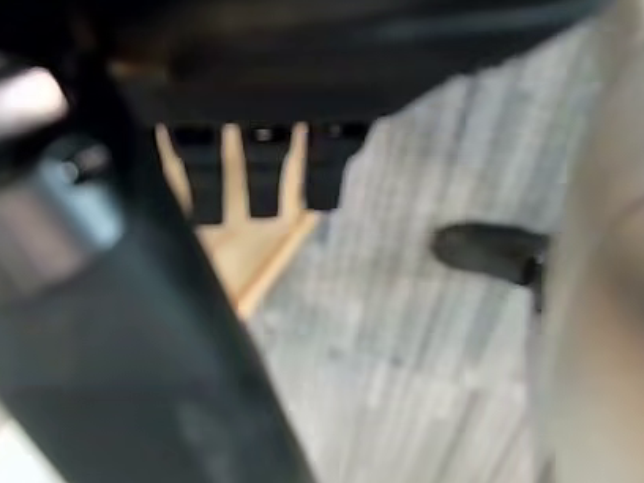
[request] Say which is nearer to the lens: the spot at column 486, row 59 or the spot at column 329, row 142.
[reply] spot at column 486, row 59
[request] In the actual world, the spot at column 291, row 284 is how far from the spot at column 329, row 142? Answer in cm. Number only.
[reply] 75.7
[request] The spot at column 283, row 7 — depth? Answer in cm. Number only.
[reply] 5.5
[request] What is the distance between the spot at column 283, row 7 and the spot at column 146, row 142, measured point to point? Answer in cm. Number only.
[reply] 3.1
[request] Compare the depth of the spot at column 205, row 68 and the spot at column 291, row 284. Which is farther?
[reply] spot at column 291, row 284
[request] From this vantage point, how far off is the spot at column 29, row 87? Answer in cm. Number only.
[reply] 5.7
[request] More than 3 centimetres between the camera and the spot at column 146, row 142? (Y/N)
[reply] Y.
